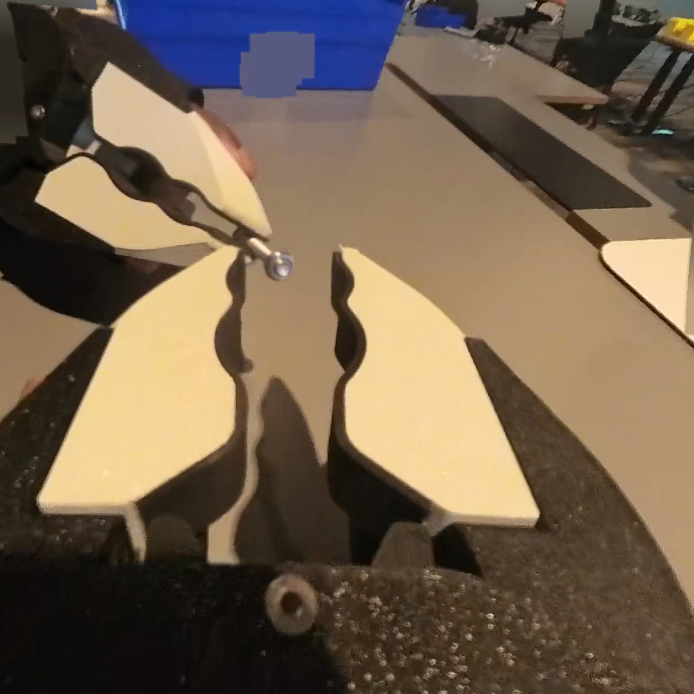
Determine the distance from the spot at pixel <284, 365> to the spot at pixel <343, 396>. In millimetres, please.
Straight line: 154 millimetres.
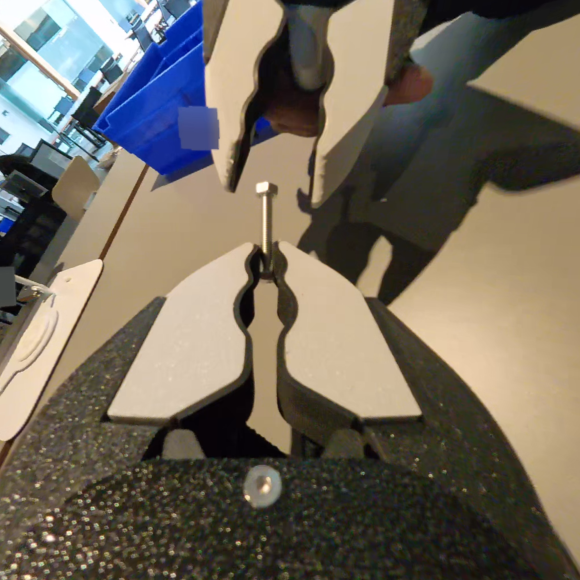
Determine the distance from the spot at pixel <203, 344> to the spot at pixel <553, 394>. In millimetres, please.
Straight line: 133 millimetres.
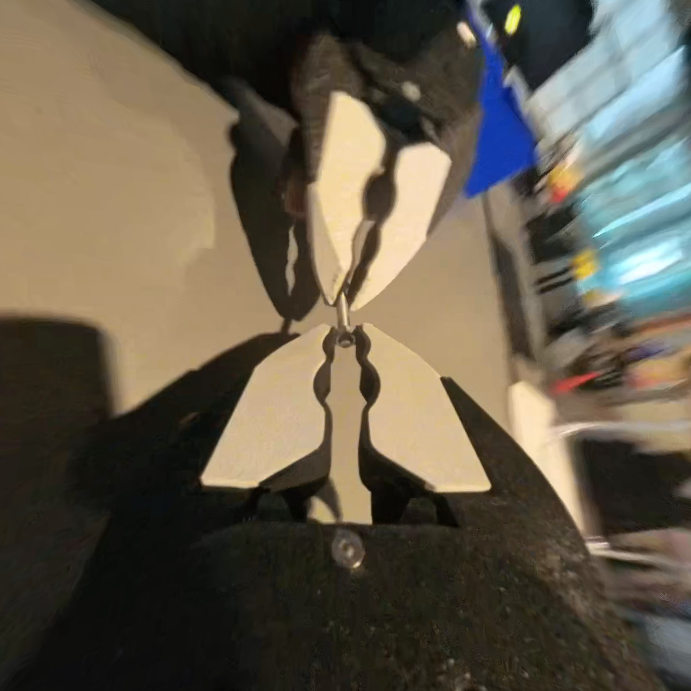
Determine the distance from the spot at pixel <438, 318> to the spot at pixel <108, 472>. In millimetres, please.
Straight line: 290 millimetres.
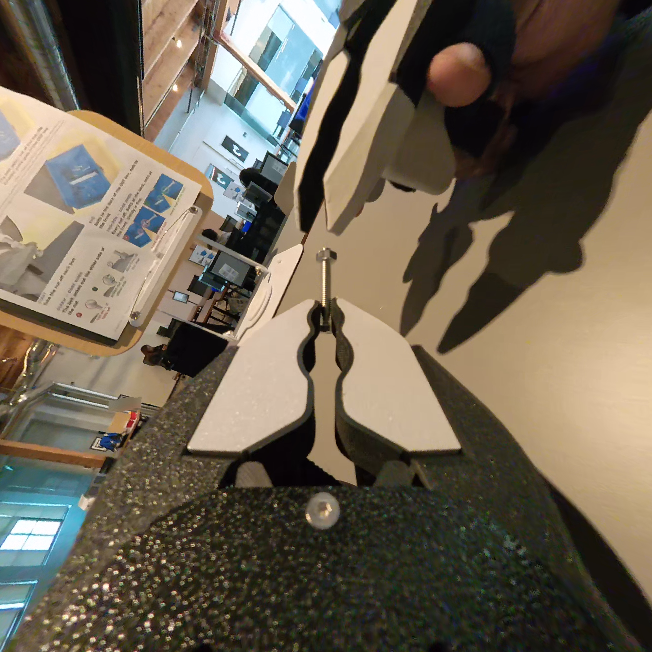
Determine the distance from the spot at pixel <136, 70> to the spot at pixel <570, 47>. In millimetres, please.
Straight line: 4252 millimetres.
